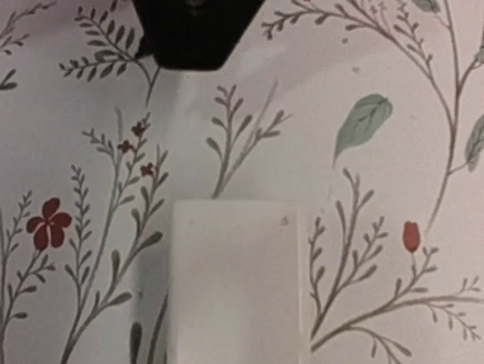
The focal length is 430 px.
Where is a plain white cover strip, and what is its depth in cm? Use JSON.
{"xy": [237, 353], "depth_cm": 8.1}
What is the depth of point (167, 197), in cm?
11.6
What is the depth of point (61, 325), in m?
0.11
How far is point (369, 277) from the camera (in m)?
0.10
